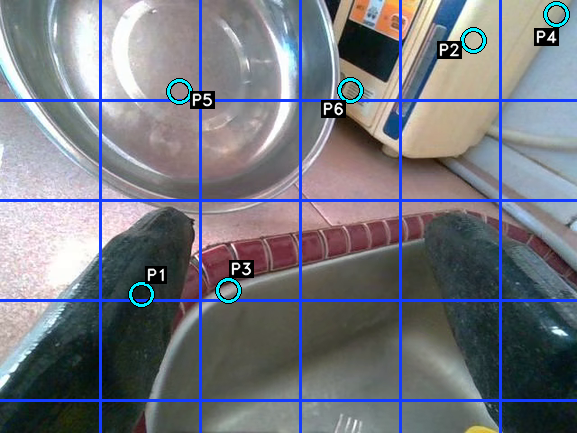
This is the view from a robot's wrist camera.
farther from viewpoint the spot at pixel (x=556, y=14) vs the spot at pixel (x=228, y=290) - The spot at pixel (x=556, y=14)
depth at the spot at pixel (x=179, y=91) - 19.9 centimetres
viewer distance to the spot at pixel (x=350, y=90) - 34.2 centimetres
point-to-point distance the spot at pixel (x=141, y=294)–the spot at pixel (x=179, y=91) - 15.8 centimetres
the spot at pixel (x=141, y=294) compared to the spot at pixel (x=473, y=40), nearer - The spot at pixel (x=141, y=294)
